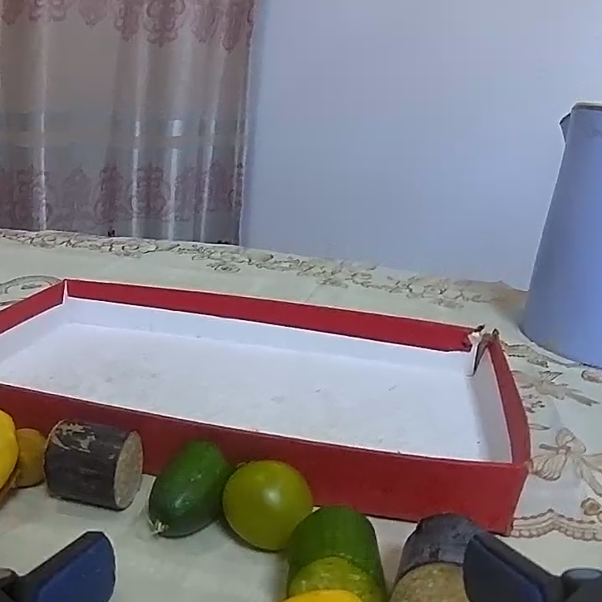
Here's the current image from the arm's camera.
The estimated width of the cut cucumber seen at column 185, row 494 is 2.7 centimetres.
